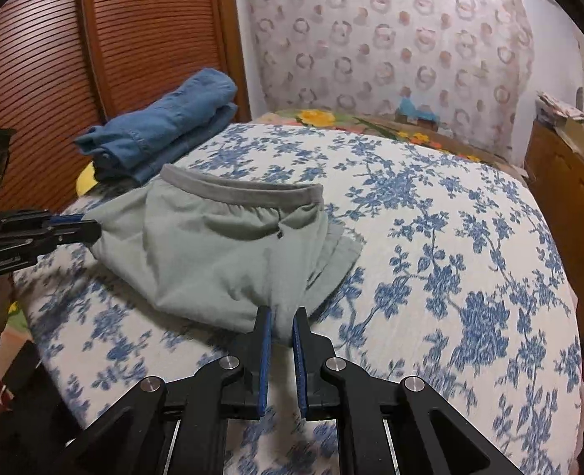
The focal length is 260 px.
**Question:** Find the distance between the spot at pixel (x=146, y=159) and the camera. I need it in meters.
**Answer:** It's 0.310 m away.

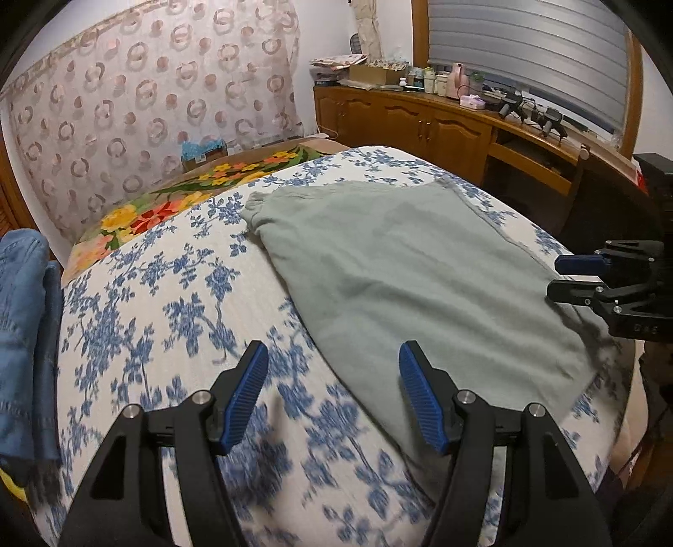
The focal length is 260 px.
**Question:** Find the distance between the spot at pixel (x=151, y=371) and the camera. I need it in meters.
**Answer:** It's 0.143 m away.

